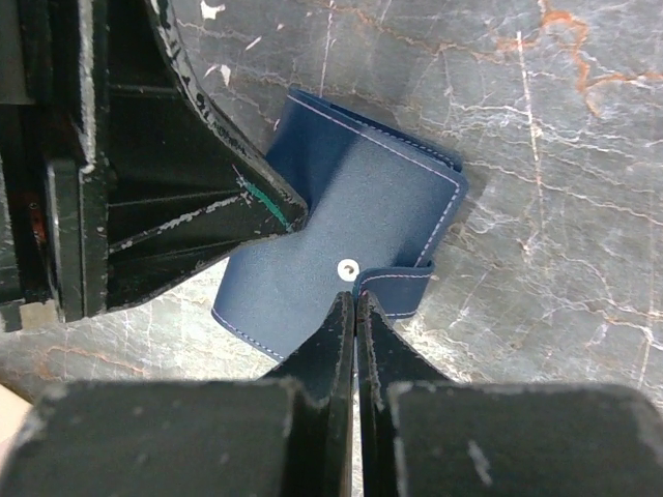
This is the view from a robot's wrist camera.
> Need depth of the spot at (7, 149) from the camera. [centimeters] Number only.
10.0
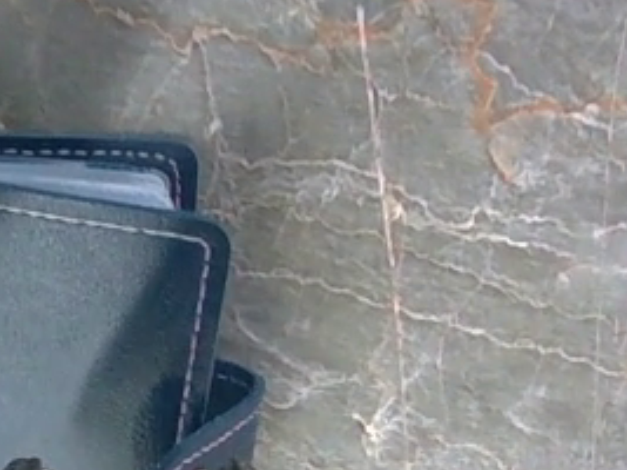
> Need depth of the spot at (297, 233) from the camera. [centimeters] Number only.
18.9
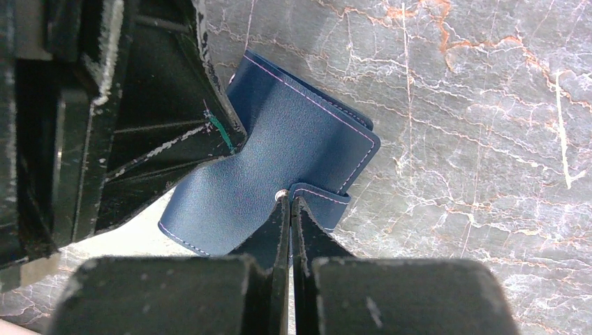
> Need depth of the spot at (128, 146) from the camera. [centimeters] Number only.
8.5
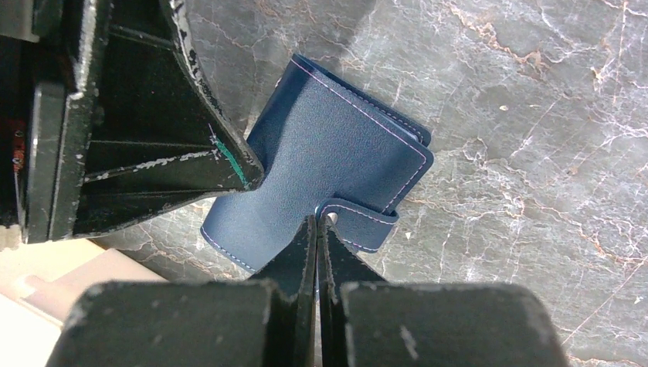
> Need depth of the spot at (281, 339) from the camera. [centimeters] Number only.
4.5
